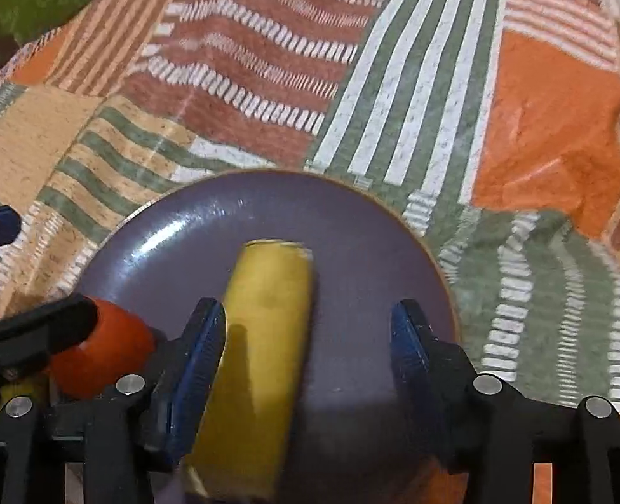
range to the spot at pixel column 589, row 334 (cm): 16
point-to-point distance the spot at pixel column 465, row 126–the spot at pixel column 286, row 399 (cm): 20
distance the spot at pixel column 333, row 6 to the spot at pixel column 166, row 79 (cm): 16
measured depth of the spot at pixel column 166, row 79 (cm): 26
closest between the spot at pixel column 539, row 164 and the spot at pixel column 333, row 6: spot at pixel column 539, row 164
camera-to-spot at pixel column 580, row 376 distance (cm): 15
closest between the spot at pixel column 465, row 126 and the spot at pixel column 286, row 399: spot at pixel column 286, row 399
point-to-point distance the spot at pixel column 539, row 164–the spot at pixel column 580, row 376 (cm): 13
